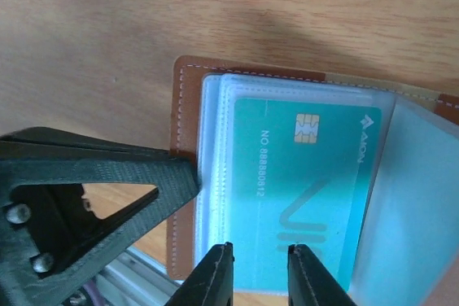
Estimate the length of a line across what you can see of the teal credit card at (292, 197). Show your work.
Physical size: about 5.3 cm
Edges: (229, 192), (365, 203)
Apparent size = sqrt((365 - 229)^2 + (203 - 192)^2) = 136 px
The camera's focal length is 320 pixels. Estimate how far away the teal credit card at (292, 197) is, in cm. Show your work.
Depth = focal length * physical size / apparent size = 320 * 5.3 / 136 = 12.5 cm
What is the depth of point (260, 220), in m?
0.128
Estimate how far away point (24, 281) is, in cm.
11.4
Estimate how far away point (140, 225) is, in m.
0.124
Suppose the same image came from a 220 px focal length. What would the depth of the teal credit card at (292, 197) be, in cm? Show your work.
Depth = focal length * physical size / apparent size = 220 * 5.3 / 136 = 8.6 cm
